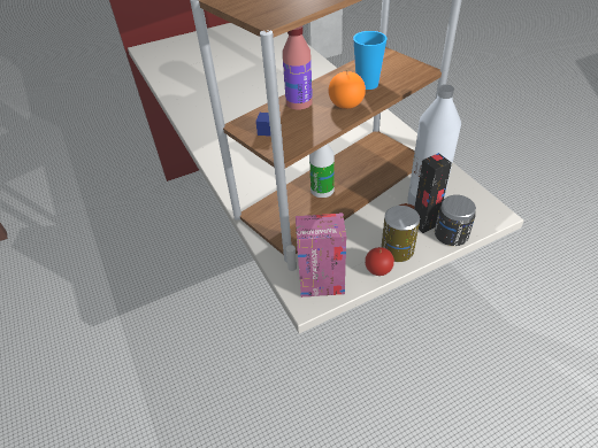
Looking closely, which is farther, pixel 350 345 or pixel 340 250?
pixel 350 345

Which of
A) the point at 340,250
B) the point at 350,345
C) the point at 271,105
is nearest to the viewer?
the point at 271,105

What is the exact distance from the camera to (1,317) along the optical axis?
183.6 cm

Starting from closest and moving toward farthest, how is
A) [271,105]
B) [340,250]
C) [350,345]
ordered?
1. [271,105]
2. [340,250]
3. [350,345]

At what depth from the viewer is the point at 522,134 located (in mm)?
2490

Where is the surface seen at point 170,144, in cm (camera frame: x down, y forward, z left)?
(-36.5, 223.9, 58.5)

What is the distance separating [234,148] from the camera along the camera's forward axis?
139.9cm

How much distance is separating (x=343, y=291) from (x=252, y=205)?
0.345 metres

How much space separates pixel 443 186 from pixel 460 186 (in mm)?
217

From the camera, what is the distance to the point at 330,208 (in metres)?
1.187

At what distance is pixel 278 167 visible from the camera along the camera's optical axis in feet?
2.935

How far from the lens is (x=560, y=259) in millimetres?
1900

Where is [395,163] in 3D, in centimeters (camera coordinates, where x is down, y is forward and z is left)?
(-16.2, 129.8, -25.8)

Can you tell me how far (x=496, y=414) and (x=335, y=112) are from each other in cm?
108.2

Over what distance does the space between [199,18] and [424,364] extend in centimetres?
127.2

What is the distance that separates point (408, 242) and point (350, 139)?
482 millimetres

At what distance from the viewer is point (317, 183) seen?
3.886 feet

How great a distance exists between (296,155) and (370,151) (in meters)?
0.468

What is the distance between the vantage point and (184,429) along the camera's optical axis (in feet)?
4.923

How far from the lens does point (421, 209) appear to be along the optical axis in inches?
43.07

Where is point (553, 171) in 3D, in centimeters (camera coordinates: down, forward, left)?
(-24.7, 227.4, -120.4)
